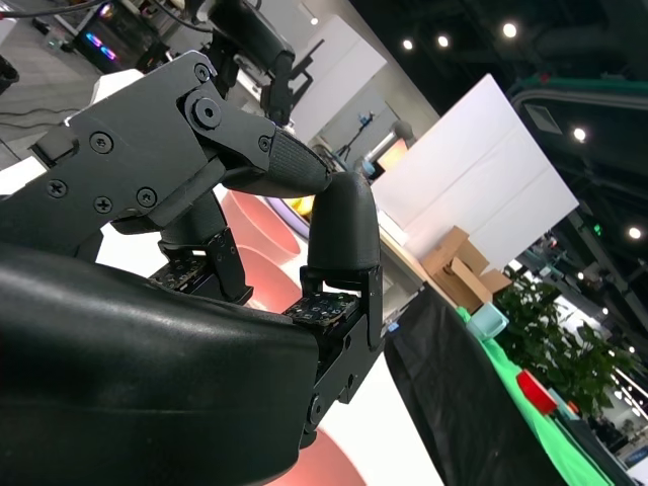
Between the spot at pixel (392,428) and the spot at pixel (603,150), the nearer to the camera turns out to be the spot at pixel (392,428).
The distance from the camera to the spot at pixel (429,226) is 2.19 meters.
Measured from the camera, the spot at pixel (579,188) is 4.38 meters away.
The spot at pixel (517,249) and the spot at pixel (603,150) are 2.05 meters apart.
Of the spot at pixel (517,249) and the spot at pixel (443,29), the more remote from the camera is the spot at pixel (443,29).
